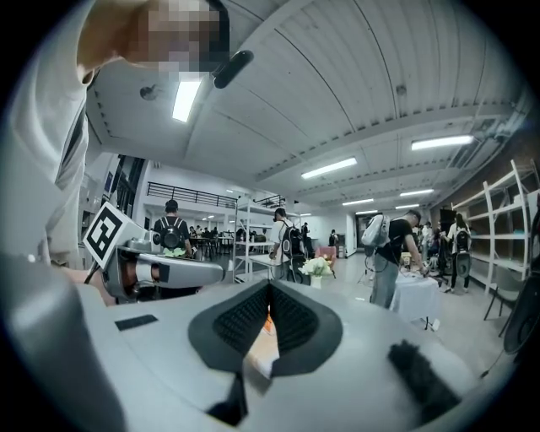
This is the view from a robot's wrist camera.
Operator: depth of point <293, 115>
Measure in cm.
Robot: About 154.4 cm.
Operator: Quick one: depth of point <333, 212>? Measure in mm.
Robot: About 5074 mm.
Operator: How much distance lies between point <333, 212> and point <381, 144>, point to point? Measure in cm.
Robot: About 354.7 cm.
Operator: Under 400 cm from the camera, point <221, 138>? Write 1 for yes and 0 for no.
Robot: 1
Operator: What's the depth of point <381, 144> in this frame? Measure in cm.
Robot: About 176.5 cm.
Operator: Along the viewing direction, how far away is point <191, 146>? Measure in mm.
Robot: About 1858 mm.
